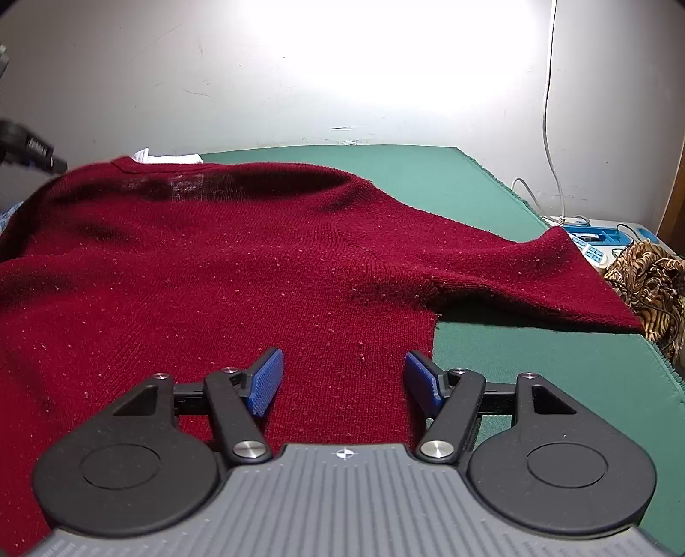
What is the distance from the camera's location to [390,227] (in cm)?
25.3

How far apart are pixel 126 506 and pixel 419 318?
0.543 feet

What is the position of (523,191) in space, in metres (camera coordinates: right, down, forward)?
(0.388, -0.207, 0.601)

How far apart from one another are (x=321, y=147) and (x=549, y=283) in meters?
0.44

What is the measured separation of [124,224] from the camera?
23.5 centimetres

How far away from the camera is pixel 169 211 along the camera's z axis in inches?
10.03

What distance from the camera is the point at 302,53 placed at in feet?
1.45

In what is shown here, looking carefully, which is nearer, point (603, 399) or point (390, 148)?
point (603, 399)

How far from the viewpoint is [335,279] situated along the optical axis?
0.19 meters

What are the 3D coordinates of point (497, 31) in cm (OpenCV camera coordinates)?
(28.4, -47.2, 40.4)

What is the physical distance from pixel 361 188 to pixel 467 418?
24.0cm

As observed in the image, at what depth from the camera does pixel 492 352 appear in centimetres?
16.1

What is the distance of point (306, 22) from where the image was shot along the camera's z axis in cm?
40.7

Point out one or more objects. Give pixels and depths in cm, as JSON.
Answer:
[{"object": "red sweater", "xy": [240, 274], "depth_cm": 19.8}, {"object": "green table", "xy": [557, 356], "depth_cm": 15.7}]

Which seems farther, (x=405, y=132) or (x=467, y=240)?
(x=405, y=132)

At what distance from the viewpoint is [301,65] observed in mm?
456

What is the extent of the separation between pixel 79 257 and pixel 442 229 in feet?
1.01

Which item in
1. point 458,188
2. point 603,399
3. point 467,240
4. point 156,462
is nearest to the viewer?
point 156,462
